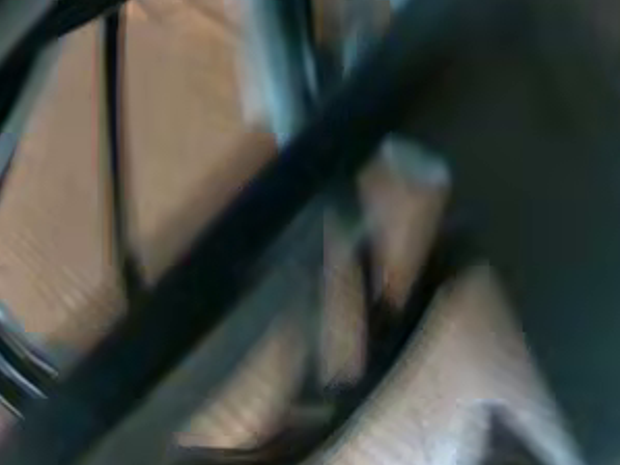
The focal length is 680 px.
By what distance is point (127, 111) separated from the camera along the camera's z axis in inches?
14.91

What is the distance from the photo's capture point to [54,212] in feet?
1.381

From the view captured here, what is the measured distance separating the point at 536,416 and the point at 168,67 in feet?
0.828

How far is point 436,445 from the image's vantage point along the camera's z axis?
238mm

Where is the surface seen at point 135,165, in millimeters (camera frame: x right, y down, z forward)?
(-95, -37, 370)

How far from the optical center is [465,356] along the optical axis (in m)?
0.234

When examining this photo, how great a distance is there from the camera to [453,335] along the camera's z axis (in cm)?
23.8

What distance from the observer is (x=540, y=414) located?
0.701 feet

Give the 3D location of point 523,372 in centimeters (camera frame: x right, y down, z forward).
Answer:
(7.0, 4.6, 22.0)

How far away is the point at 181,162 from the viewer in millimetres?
344

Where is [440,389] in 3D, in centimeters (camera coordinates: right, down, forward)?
(4.7, 5.6, 23.9)

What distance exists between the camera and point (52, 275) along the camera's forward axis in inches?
16.32

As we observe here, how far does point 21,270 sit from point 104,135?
11.8cm

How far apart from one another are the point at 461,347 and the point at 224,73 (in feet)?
0.583

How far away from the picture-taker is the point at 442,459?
236 mm

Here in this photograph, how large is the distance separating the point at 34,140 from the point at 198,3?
167mm
